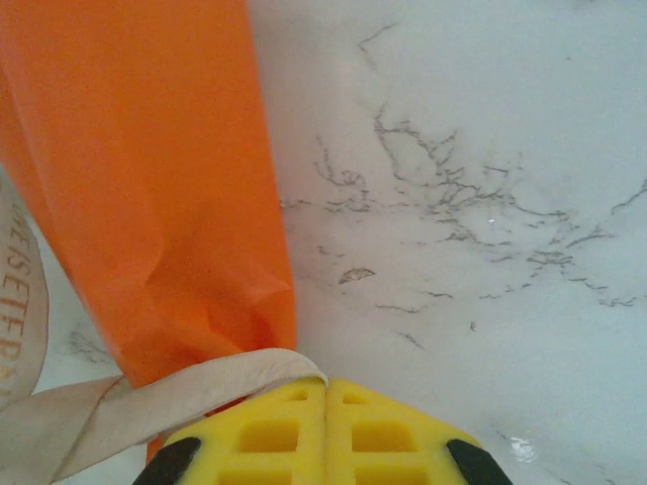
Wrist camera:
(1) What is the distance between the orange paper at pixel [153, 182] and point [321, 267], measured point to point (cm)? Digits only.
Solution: 7.2
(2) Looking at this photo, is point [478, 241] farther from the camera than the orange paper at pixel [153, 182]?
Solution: yes
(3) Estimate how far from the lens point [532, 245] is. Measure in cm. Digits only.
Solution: 14.3
